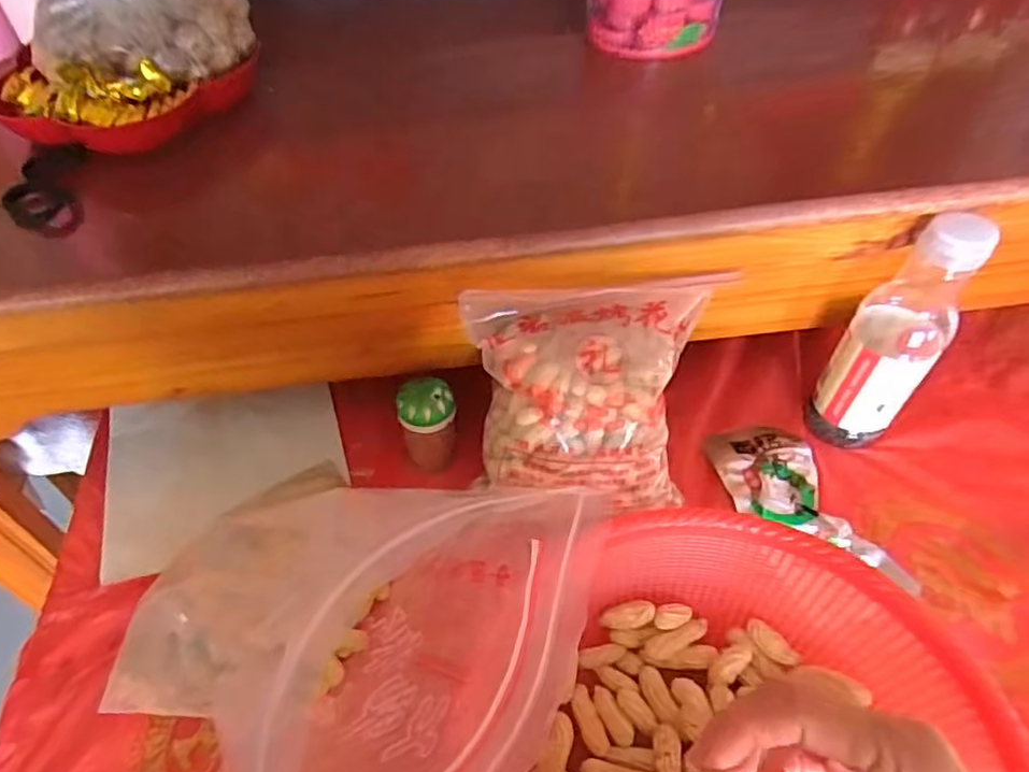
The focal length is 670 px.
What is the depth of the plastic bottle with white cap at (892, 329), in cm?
49.6
